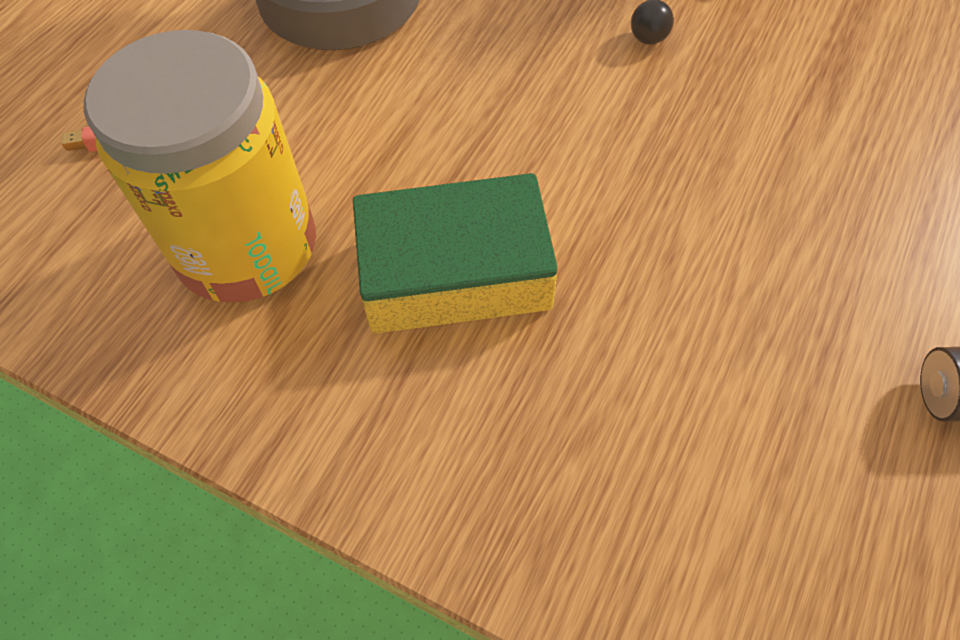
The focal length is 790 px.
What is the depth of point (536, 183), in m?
0.384
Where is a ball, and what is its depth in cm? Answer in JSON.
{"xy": [652, 22], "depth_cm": 46.2}
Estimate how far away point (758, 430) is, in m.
0.357
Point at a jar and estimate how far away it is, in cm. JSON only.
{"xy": [203, 162], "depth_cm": 31.1}
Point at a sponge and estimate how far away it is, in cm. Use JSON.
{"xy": [454, 253], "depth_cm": 36.4}
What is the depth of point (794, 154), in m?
0.437
